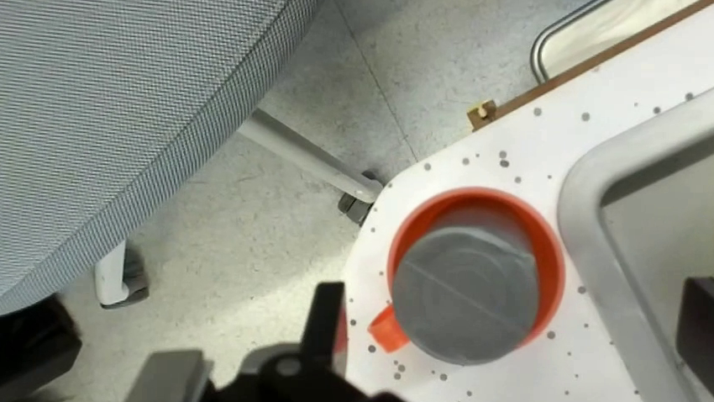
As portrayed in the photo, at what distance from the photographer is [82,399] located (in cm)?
93.7

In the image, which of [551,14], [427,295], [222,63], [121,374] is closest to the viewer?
[427,295]

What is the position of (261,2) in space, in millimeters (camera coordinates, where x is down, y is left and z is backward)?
(-112, 53, -360)

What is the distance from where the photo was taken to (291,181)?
0.83m

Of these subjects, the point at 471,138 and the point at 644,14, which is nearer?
the point at 471,138

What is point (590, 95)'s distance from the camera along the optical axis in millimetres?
224

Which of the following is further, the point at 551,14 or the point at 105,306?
the point at 105,306

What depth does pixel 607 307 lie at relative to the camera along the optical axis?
0.23 metres

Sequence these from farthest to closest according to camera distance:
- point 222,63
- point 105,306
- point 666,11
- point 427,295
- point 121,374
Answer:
point 121,374 → point 105,306 → point 222,63 → point 666,11 → point 427,295

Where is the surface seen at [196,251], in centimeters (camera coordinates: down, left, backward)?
(7.1, 22.0, -87.3)

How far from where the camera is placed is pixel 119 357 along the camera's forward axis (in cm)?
91.5

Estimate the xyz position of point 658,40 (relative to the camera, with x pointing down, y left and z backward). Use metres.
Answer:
(-0.058, -0.109, -0.217)

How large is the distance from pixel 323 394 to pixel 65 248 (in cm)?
34.7

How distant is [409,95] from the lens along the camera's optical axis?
784 mm

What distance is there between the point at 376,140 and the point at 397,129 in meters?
0.03

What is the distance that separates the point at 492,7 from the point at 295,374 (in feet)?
2.34

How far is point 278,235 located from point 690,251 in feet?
2.03

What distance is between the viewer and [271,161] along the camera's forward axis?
0.84m

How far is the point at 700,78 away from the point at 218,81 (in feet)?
0.84

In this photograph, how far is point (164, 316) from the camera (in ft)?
2.93

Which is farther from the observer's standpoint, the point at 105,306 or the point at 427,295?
the point at 105,306

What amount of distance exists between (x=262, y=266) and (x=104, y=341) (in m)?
0.27

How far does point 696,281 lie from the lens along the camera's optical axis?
0.15 metres
